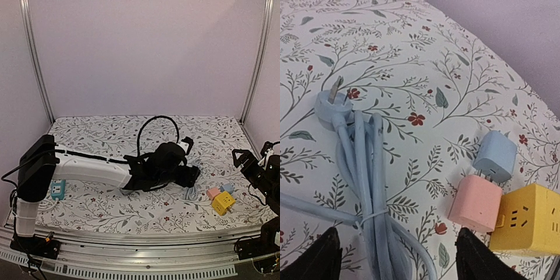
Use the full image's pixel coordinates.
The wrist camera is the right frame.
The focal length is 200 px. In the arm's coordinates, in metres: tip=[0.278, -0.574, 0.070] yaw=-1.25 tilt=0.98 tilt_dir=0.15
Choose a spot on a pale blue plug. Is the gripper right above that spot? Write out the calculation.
Pale blue plug: at (332, 107)
Going straight down, the gripper lands at: (387, 240)
Gap right in the picture: about -0.049 m
Gap up in the picture: about 0.106 m
Picture right, in the arm's axes = (cos(yaw), sin(yaw)) = (cos(-1.25), sin(-1.25)) = (0.315, -0.949)
Picture up, in the arm's axes = (-sin(yaw), cos(yaw)) = (0.949, 0.315)
Move = gap right * picture right + gap up * picture up = -0.049 * (0.315, -0.949) + 0.106 * (0.949, 0.315) = (0.085, 0.080) m
Goal = tip + move = (0.278, -0.574) + (0.085, 0.080) = (0.363, -0.494) m
Length of the move = sqrt(0.085^2 + 0.080^2) = 0.117 m
Lined up (within 0.02 m)? 0.117 >= 0.02, so no
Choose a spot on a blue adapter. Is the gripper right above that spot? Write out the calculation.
Blue adapter: at (494, 158)
Going straight down, the gripper lands at: (387, 240)
Gap right in the picture: about 0.110 m
Gap up in the picture: about 0.073 m
Picture right, in the arm's axes = (cos(yaw), sin(yaw)) = (cos(-1.25), sin(-1.25)) = (0.315, -0.949)
Picture up, in the arm's axes = (-sin(yaw), cos(yaw)) = (0.949, 0.315)
Move = gap right * picture right + gap up * picture up = 0.110 * (0.315, -0.949) + 0.073 * (0.949, 0.315) = (0.104, -0.081) m
Goal = tip + move = (0.278, -0.574) + (0.104, -0.081) = (0.382, -0.655) m
Length of the move = sqrt(0.104^2 + (-0.081)^2) = 0.132 m
Lined up (within 0.02 m)? 0.132 >= 0.02, so no
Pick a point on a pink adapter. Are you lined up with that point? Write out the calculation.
Pink adapter: at (478, 201)
Going straight down, the gripper lands at: (387, 240)
Gap right in the picture: about 0.082 m
Gap up in the picture: about 0.030 m
Picture right, in the arm's axes = (cos(yaw), sin(yaw)) = (cos(-1.25), sin(-1.25)) = (0.315, -0.949)
Picture up, in the arm's axes = (-sin(yaw), cos(yaw)) = (0.949, 0.315)
Move = gap right * picture right + gap up * picture up = 0.082 * (0.315, -0.949) + 0.030 * (0.949, 0.315) = (0.054, -0.068) m
Goal = tip + move = (0.278, -0.574) + (0.054, -0.068) = (0.332, -0.642) m
Length of the move = sqrt(0.054^2 + (-0.068)^2) = 0.087 m
Lined up (within 0.02 m)? 0.087 >= 0.02, so no
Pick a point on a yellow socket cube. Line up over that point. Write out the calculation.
Yellow socket cube: at (531, 219)
Going straight down, the gripper lands at: (387, 240)
Gap right in the picture: about 0.116 m
Gap up in the picture: about 0.006 m
Picture right, in the arm's axes = (cos(yaw), sin(yaw)) = (cos(-1.25), sin(-1.25)) = (0.315, -0.949)
Picture up, in the arm's axes = (-sin(yaw), cos(yaw)) = (0.949, 0.315)
Move = gap right * picture right + gap up * picture up = 0.116 * (0.315, -0.949) + 0.006 * (0.949, 0.315) = (0.042, -0.108) m
Goal = tip + move = (0.278, -0.574) + (0.042, -0.108) = (0.320, -0.682) m
Length of the move = sqrt(0.042^2 + (-0.108)^2) = 0.116 m
Already lined up (within 0.02 m)? 0.116 >= 0.02, so no
